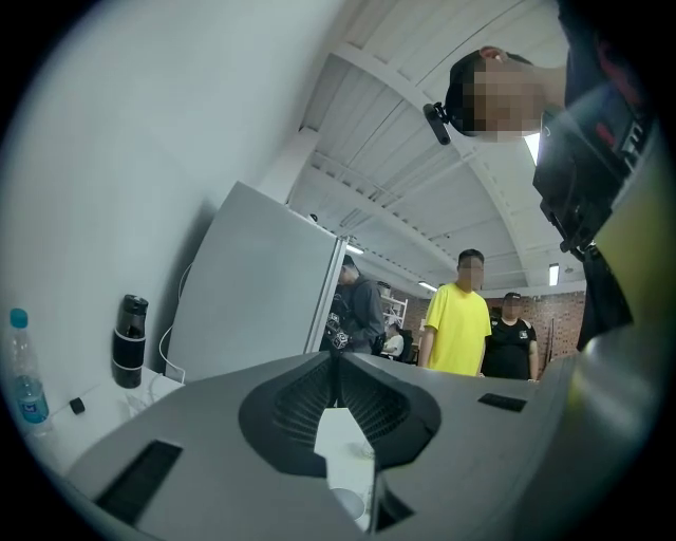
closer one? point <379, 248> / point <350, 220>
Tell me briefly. It's point <350, 220>.
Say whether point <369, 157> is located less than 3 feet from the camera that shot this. no
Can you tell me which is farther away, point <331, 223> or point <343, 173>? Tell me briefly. That would be point <331, 223>.
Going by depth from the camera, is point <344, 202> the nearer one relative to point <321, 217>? yes
